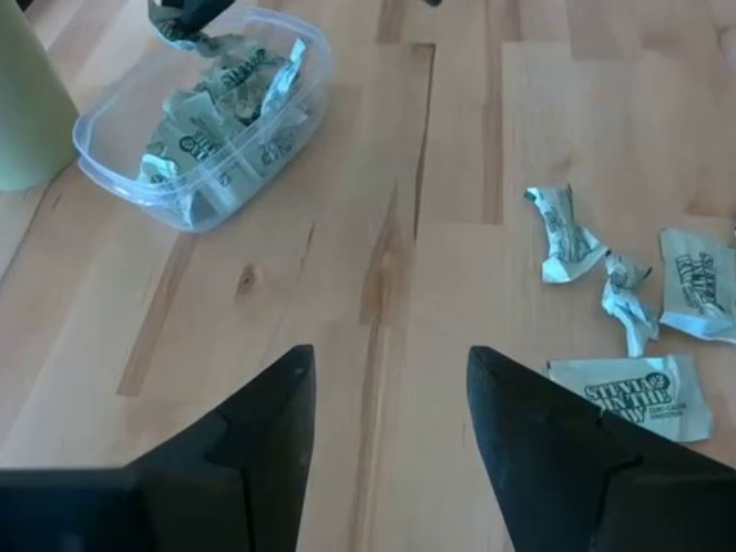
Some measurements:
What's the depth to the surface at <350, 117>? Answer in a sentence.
The depth of the surface at <350, 117> is 31.0 cm.
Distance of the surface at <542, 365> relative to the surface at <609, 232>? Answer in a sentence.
Measured in 3D, the distance from the surface at <609, 232> to the surface at <542, 365> is 8.2 cm.
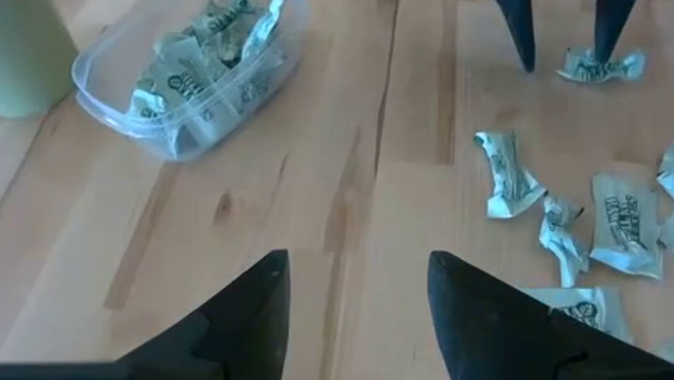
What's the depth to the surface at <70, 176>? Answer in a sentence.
The depth of the surface at <70, 176> is 27.5 cm.
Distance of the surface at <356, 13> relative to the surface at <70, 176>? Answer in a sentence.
Measured in 3D, the distance from the surface at <70, 176> to the surface at <356, 13> is 23.1 cm.
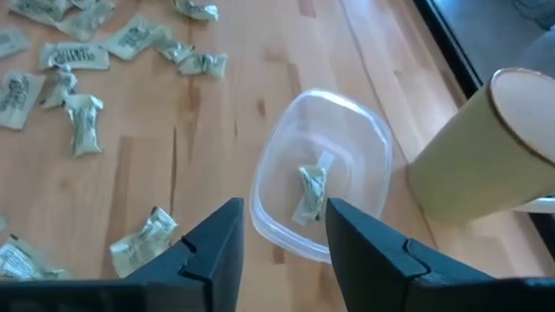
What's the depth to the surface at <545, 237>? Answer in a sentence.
The depth of the surface at <545, 237> is 33.1 cm.
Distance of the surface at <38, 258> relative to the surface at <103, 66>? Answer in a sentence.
Measured in 3D, the distance from the surface at <103, 66> to the surface at <38, 258> is 17.9 cm.
